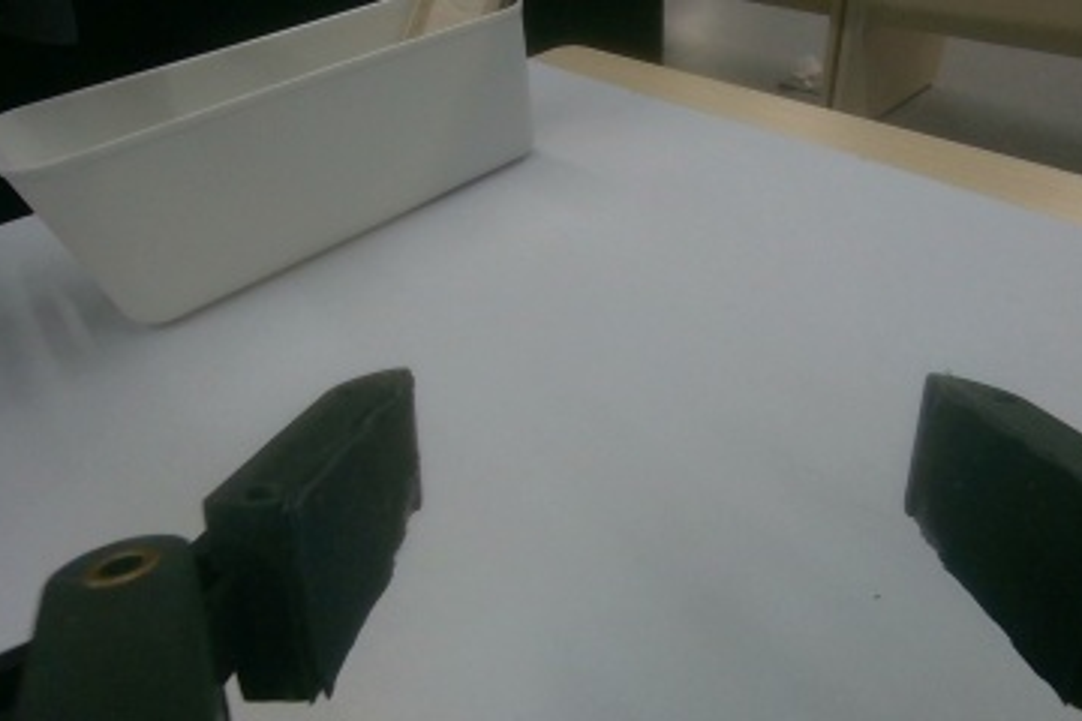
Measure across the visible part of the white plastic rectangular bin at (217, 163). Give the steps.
Real size ≈ 25.9 cm
Edges: (48, 227), (526, 86)
Apparent size = √((526 - 48)² + (227 - 86)²) = 498 px
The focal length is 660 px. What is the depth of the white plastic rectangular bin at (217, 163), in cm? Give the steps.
Distance = focal length × real size / apparent size = 660 × 25.9 / 498 = 34.3 cm
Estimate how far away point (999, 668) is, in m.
0.181
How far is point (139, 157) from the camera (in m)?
0.293
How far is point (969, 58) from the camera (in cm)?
224.2
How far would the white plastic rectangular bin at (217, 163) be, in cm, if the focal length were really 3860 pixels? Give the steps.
Distance = focal length × real size / apparent size = 3860 × 25.9 / 498 = 200.8 cm
